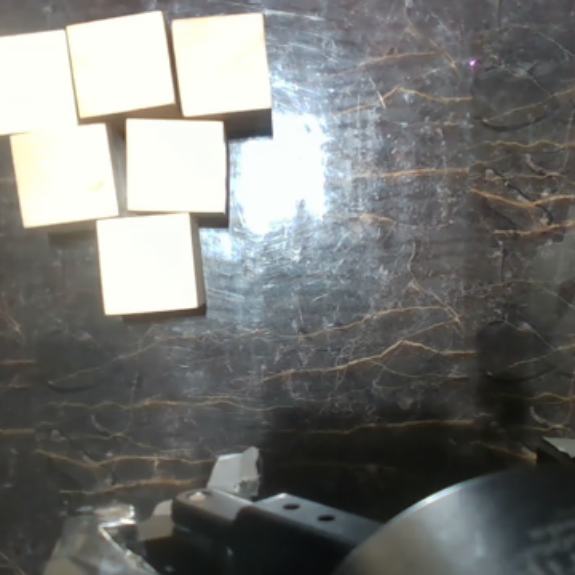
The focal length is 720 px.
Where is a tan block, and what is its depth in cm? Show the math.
Position in the image: (118, 47)
Edge pixels: (74, 76), (170, 62)
Span in the image = √((170 - 74)² + (76 - 62)²) = 97 px
Real span ≈ 5.0 cm
Distance = focal length × real span / span in the image = 720 × 5.0 / 97 = 37.1 cm
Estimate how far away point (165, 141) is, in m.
0.374
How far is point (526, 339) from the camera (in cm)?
42.3
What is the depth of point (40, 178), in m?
0.374
